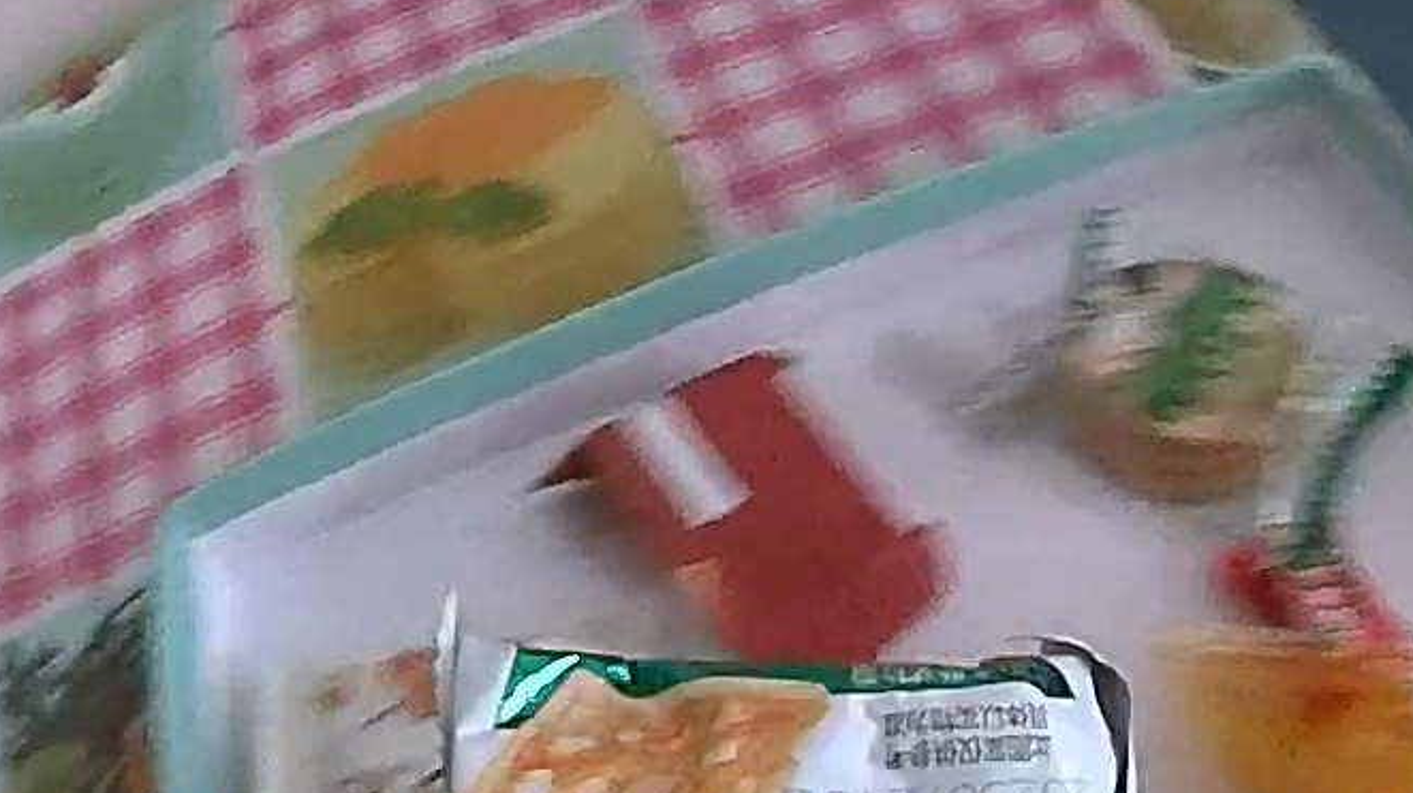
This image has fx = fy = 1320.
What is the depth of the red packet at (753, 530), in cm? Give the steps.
Actual span ≈ 4.0 cm
Opposite edges: (682, 591), (846, 451)
Apparent span = √((846 - 682)² + (591 - 451)²) = 216 px
Depth = focal length × actual span / apparent span = 1320 × 4.0 / 216 = 24.4 cm
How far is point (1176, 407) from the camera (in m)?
0.24
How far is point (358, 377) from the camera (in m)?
0.31
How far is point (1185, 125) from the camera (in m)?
0.28
